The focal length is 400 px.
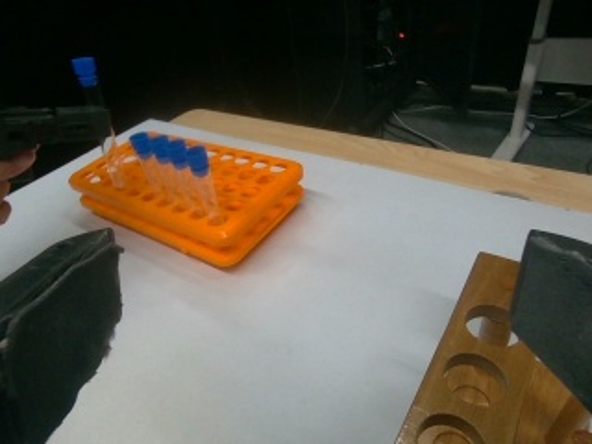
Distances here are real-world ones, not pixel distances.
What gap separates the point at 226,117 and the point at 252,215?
392 millimetres

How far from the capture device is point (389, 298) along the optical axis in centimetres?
30.7

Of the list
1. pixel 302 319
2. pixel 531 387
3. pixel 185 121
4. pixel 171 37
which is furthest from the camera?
pixel 171 37

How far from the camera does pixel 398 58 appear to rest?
1.914 m

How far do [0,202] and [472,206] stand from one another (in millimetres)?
407

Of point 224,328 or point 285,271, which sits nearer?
point 224,328

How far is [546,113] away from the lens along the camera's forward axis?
1.791m

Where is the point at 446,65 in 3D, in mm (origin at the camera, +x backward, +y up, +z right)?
(-1698, 649, 623)

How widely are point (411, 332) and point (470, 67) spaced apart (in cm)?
150.7

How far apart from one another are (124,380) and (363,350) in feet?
0.549

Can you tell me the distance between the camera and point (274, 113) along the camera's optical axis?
182.1 cm

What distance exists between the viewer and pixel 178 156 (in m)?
0.301

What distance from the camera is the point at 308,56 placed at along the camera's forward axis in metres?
1.576

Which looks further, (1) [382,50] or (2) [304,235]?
(1) [382,50]

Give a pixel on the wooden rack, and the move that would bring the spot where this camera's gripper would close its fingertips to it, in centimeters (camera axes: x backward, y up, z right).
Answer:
(474, 389), offset (-5.6, -6.2, 7.1)

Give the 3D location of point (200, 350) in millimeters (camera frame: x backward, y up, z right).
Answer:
(-288, -93, -69)

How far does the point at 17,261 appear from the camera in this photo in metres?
0.401

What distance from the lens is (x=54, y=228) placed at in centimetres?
44.0
